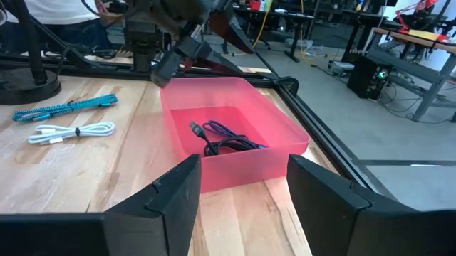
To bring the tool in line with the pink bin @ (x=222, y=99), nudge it left.
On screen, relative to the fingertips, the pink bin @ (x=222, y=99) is higher.
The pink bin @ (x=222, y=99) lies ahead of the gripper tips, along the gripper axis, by 42.6 centimeters.
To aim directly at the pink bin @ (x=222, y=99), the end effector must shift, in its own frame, down.
